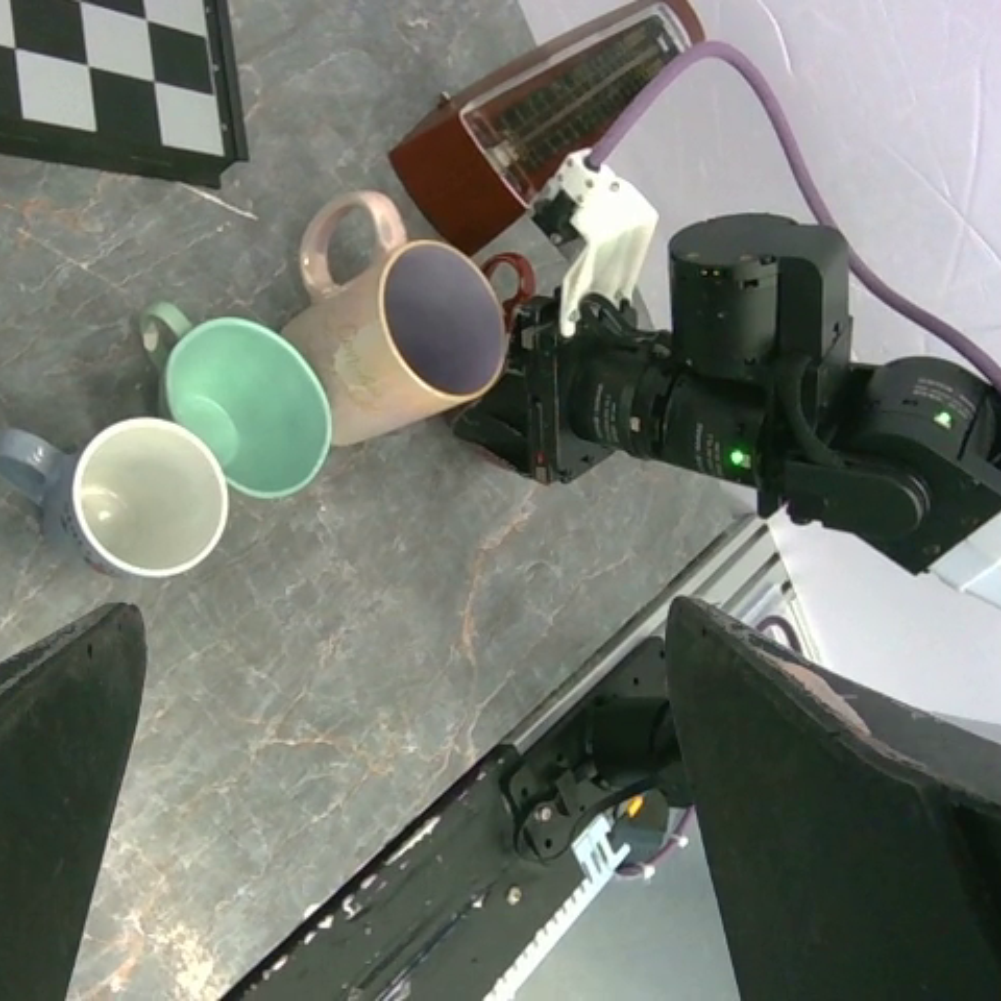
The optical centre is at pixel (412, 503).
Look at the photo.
Report x, y, z in cm for the light green cup, relative to the camera, with axes x right, y down, z forward.
Answer:
(-9.5, -6.4, 49.6)
Please state where the mug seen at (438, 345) is relative to the camera as three numbers (x, y, z) in cm, using axes x right, y down, z forward.
Answer:
(1.5, -9.1, 51.8)
